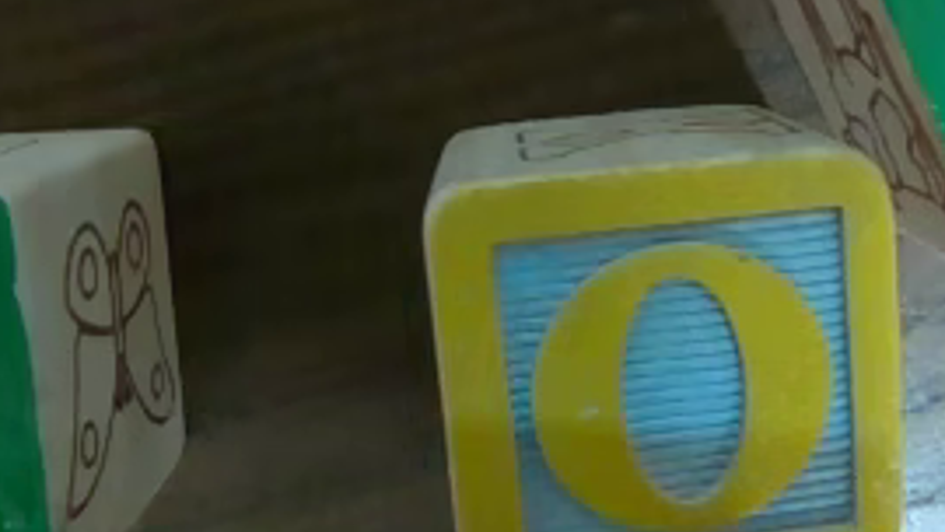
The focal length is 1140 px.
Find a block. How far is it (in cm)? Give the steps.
Location: (663, 243)
Edges: (443, 379), (899, 328)
Size in the image = sqrt((899 - 443)**2 + (379 - 328)**2) = 459 px
True size ~ 3.0 cm
Depth = focal length * true size / size in the image = 1140 * 3.0 / 459 = 7.5 cm
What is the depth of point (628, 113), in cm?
9.8
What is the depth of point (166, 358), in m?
0.10
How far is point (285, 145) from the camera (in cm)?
9.7
